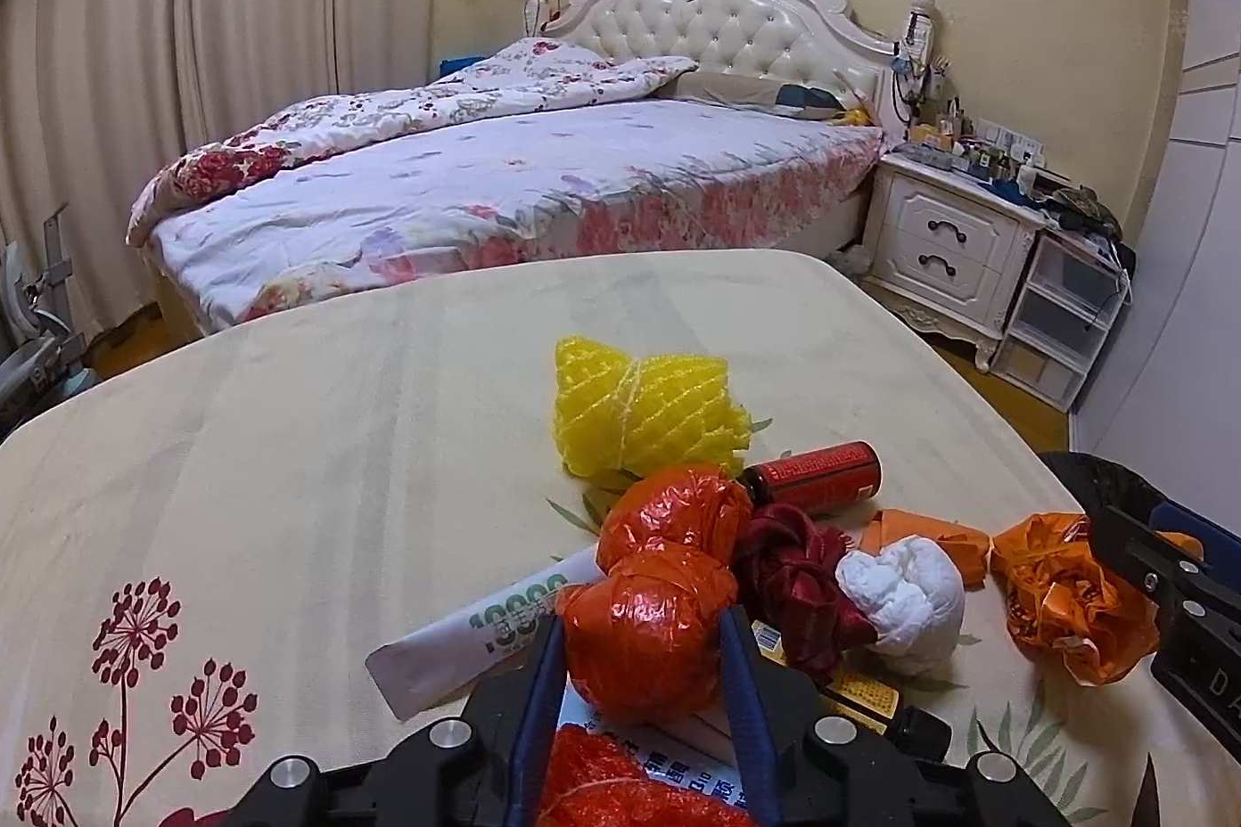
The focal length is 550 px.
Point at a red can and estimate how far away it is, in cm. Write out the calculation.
Position in the image: (828, 479)
Edge pixels: (806, 454), (820, 514)
Size in the image = sqrt((820 - 806)**2 + (514 - 454)**2) = 62 px
Real size ~ 2.2 cm
Distance from the camera = focal length * real size / size in the image = 550 * 2.2 / 62 = 19.5 cm
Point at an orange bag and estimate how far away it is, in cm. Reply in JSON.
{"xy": [640, 633], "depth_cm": 11.6}
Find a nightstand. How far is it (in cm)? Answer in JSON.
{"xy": [947, 246], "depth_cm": 132.7}
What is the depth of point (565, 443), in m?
0.185
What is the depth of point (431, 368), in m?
0.265
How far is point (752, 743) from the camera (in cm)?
8.1
